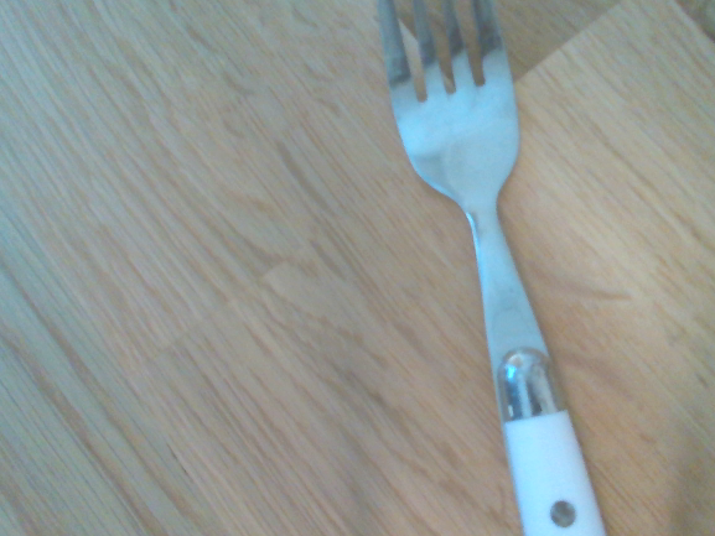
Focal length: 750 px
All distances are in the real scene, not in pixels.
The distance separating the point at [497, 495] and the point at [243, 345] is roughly 58 millimeters.
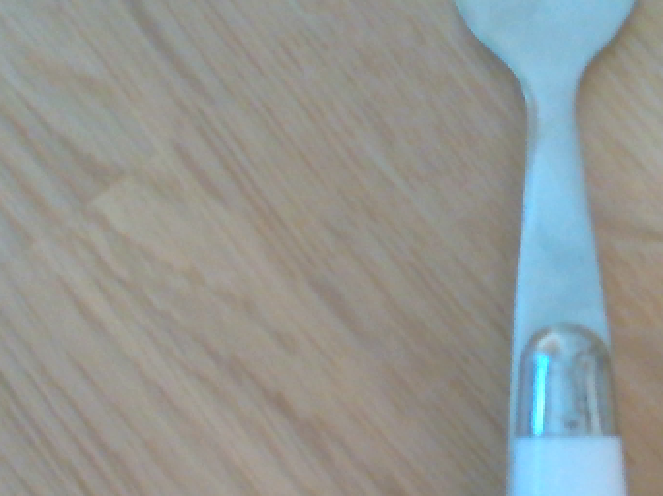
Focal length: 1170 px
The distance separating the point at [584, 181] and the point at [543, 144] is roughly 7 millimeters.
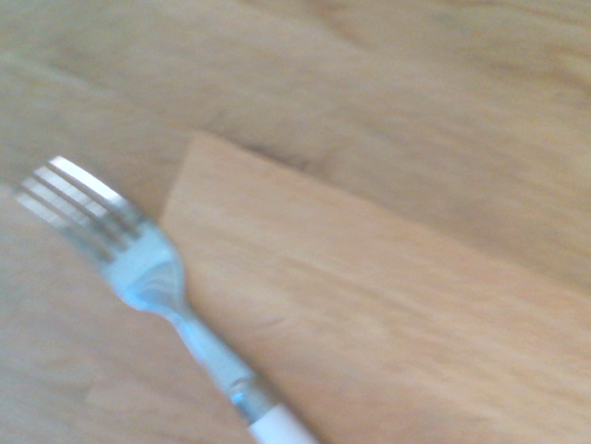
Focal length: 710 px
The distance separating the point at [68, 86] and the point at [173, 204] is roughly 57 millimeters.
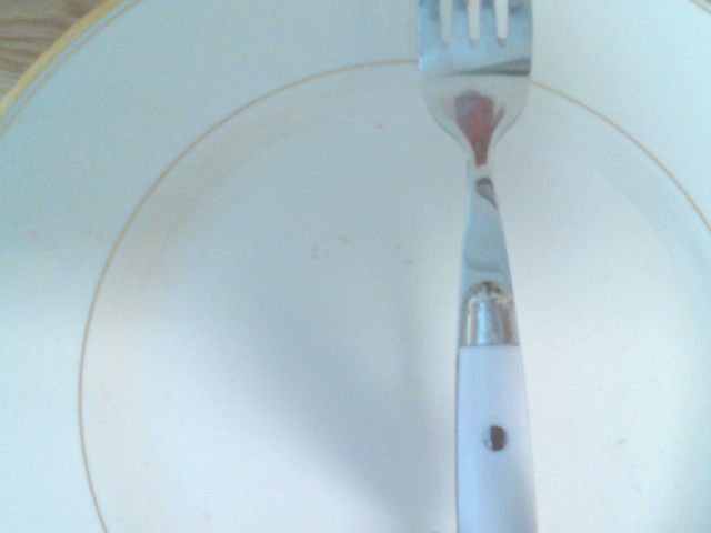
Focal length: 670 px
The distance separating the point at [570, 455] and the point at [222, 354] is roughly 95 millimeters.
